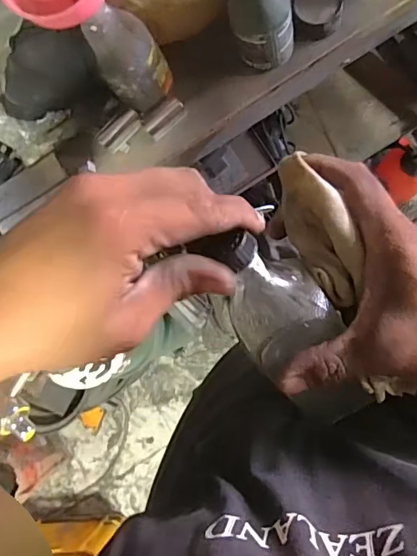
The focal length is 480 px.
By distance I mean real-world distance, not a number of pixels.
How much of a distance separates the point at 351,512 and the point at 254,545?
2.39 inches

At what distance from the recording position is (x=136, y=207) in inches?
8.84

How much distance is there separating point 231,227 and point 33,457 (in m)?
1.439

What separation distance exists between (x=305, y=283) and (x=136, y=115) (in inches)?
13.47

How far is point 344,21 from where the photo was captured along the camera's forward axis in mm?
509

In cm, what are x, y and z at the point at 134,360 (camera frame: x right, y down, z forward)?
(-13.5, 14.9, 92.5)

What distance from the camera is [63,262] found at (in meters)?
0.223

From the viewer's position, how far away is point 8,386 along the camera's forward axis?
2.440 feet

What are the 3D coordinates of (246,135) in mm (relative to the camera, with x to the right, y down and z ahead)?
(71, -263, 860)

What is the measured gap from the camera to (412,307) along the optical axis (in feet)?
0.890

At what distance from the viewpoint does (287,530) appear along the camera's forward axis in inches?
10.38

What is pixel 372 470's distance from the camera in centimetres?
29.5

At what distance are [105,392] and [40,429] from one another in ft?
0.587

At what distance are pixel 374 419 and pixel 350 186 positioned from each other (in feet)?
0.534

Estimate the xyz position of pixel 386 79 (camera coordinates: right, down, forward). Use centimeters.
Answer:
(56.7, -63.5, 144.1)

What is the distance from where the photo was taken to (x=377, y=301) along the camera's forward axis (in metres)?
0.280

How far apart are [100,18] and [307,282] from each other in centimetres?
29.7

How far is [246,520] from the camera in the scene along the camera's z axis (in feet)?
0.913
